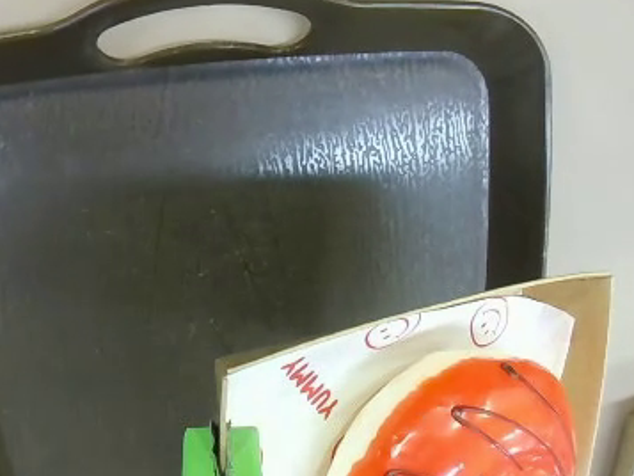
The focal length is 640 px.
From the camera's point of view, is the tilted box @ (578, 366) more than 80 millimetres away?
a: No
b: Yes
Answer: b
From the camera's point of view, is the point at (276, 199) more than 200 millimetres away?
a: Yes
b: No
Answer: a
From the camera's point of view, is the point at (4, 178) more than 400 millimetres away?
a: Yes
b: No
Answer: b
From the camera's point of view, is the point at (446, 57) more than 600 millimetres away?
a: Yes
b: No
Answer: b
From the camera's point of view, is the point at (448, 444) more than 350 millimetres away?
a: No
b: Yes
Answer: a
From the camera's point of view, is the point at (93, 139) more than 120 millimetres away?
a: Yes
b: No
Answer: a
